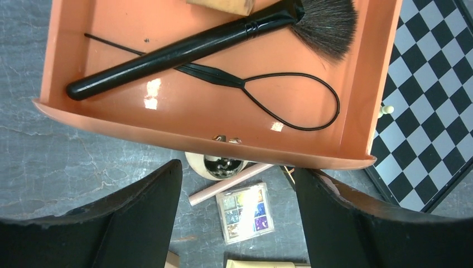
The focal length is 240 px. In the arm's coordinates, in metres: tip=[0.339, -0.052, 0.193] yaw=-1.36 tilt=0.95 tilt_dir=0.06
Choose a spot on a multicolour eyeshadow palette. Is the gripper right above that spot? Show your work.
Multicolour eyeshadow palette: at (244, 205)
Going straight down, the gripper lands at: (210, 156)
Offset right in the picture ≈ 0.046 m
Offset up in the picture ≈ -0.067 m
Picture right, in the arm's axes = (cos(yaw), sin(yaw)) = (cos(-1.36), sin(-1.36)) = (0.209, -0.978)
Picture up, in the arm's axes = (-sin(yaw), cos(yaw)) = (0.978, 0.209)
Move = offset right × picture right + offset up × picture up = 0.046 × (0.209, -0.978) + (-0.067) × (0.978, 0.209) = (-0.056, -0.059) m
Goal = tip + move = (0.339, -0.052) + (-0.056, -0.059) = (0.283, -0.111) m
Length of the move = √((-0.056)² + (-0.059)²) = 0.081 m
Lined up (within 0.02 m)? 0.081 ≥ 0.02, so no
